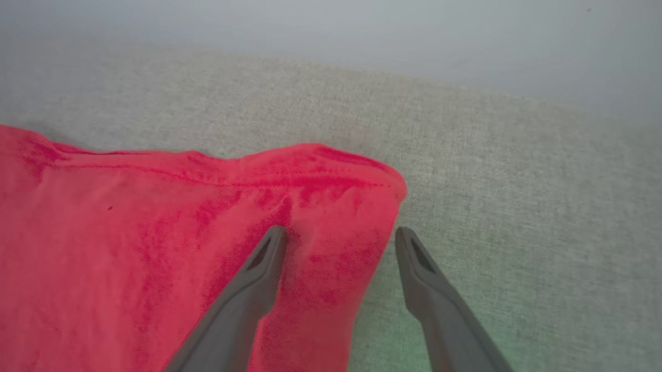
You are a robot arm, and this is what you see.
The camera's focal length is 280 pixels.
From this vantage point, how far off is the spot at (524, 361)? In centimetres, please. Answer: It's about 11.5 cm away.
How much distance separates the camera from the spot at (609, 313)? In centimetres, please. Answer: 11.9 cm from the camera.
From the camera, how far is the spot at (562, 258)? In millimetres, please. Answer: Looks like 127 mm.
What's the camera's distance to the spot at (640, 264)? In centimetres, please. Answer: Depth: 12.6 cm.
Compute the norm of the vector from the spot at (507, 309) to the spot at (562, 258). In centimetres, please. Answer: My estimate is 3.8 cm.
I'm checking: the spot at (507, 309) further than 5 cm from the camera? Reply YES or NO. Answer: YES
